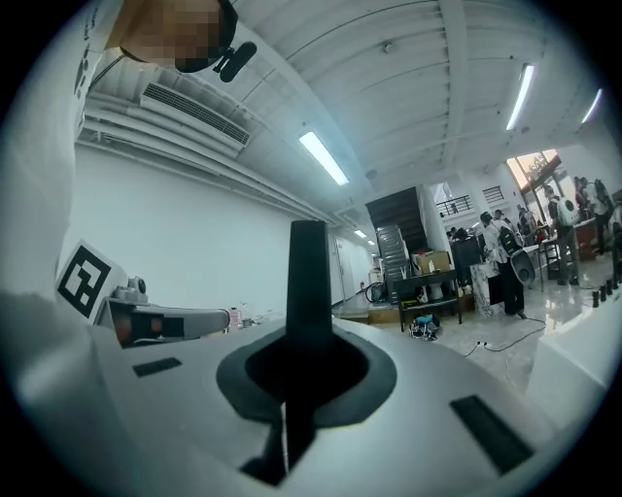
> Is it more than 1 m from the camera to the point at (296, 162)?
yes
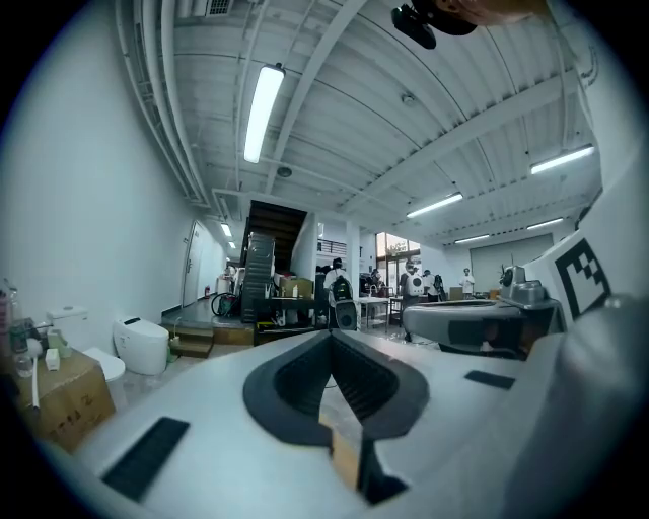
> Is it more than 4.8 m from the camera to the point at (393, 178)?
no
